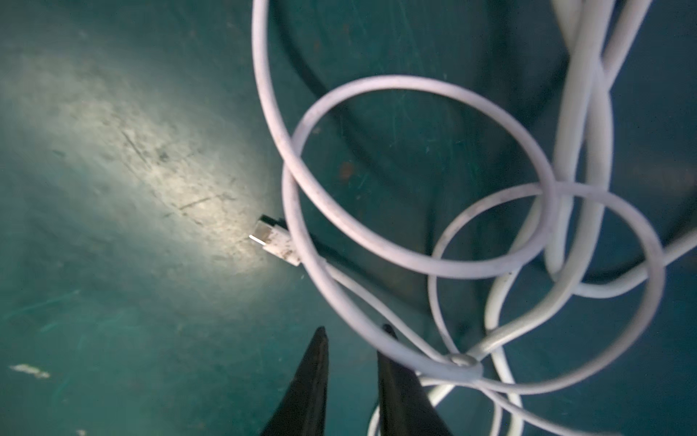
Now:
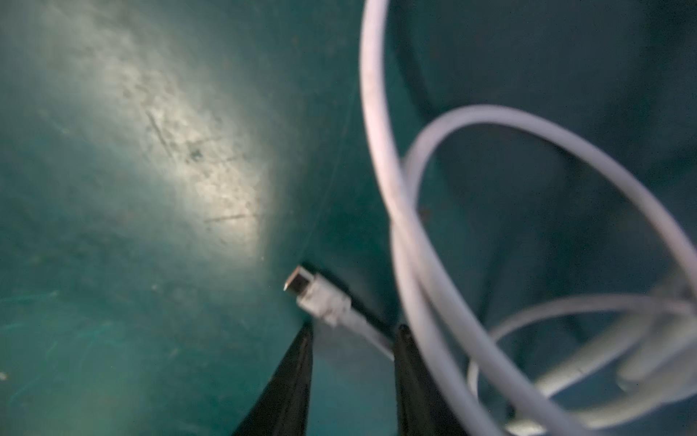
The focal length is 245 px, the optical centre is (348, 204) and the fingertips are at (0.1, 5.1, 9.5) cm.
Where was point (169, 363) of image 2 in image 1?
[177, 339]
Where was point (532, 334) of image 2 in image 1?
[479, 253]
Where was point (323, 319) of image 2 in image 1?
[286, 259]
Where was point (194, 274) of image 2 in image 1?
[181, 254]
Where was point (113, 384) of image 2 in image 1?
[135, 368]
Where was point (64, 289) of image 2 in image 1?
[83, 286]
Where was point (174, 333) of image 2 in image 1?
[176, 310]
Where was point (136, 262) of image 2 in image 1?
[134, 253]
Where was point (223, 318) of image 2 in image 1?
[212, 289]
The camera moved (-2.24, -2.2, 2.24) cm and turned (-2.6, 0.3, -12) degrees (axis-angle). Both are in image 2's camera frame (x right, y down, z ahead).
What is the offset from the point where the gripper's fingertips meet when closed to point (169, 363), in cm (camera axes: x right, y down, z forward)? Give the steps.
Same point in image 1: (177, 339)
Lens distortion: small
Corrected for the turn = (177, 339) rotated by (2.6, -0.3, 12) degrees = (156, 288)
Shift in y = 288 - 363 = -75 px
Pixels from centre = 288 - 204 = 84 px
Depth = (focal length * move down - pixels from centre * move ahead) / shift = (245 * (-2.2) - 84 * 2.24) / (-75) = (-539 - 188.16) / (-75) = -727.16 / (-75) = 9.7 cm
Right of the camera: about -7.1 cm
Down from the camera: about 5.9 cm
Offset = (right, down, depth) - fingertips = (-7.1, 5.9, 9.7) - (0.1, 5.1, 9.5) = (-7.2, 0.8, 0.2) cm
Would the fingertips close on that exact spot? no
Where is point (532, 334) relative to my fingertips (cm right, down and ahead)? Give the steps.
Same point in image 1: (479, 253)
Lens distortion: small
Corrected for the turn = (479, 253) rotated by (2.6, -0.3, 12) degrees = (464, 267)
Shift in x = 464 - 532 = -68 px
Pixels from centre = 464 - 348 = 116 px
Depth = (focal length * move right - pixels from centre * move ahead) / shift = (245 * (-2.24) - 116 * 2.24) / (-68) = (-548.8 - 259.84) / (-68) = -808.64 / (-68) = 11.9 cm
Right of the camera: about 9.0 cm
Down from the camera: about 5.9 cm
Offset = (right, down, depth) - fingertips = (9.0, 5.9, 11.9) - (0.1, 5.1, 9.5) = (8.9, 0.8, 2.4) cm
Would the fingertips close on that exact spot? no
